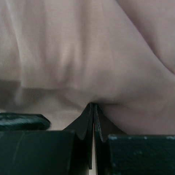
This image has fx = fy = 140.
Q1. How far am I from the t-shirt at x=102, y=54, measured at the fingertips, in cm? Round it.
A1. 6 centimeters

